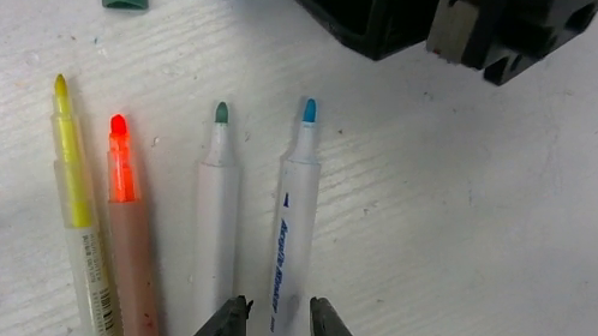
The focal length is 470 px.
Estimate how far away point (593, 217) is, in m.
0.196
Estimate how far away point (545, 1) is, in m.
0.062
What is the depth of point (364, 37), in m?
0.084
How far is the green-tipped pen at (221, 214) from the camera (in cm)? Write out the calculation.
Actual size ≈ 1.4 cm
Edges: (195, 213), (237, 215)
Size in pixels = √((237 − 195)² + (215 − 213)²) = 42 px
Depth = focal length × actual size / size in pixels = 470 × 1.4 / 42 = 15.7 cm
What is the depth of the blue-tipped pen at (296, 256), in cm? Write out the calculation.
Actual size ≈ 1.3 cm
Edges: (274, 254), (310, 258)
Size in pixels = √((310 − 274)² + (258 − 254)²) = 36 px
Depth = focal length × actual size / size in pixels = 470 × 1.3 / 36 = 17.0 cm
